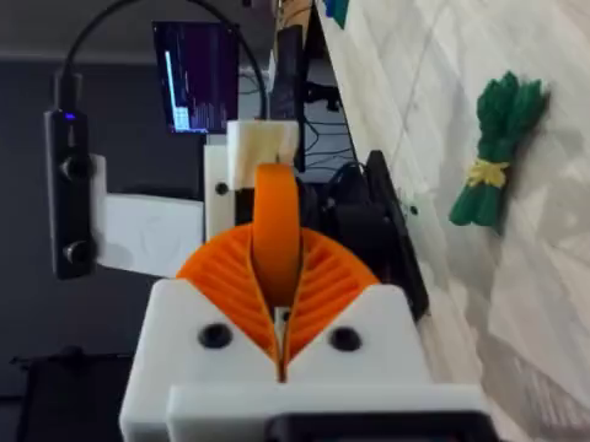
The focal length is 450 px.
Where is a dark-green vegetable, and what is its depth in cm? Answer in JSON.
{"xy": [498, 146], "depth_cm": 28.4}
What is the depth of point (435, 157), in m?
0.394
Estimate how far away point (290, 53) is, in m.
0.979
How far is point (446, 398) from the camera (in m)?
0.107
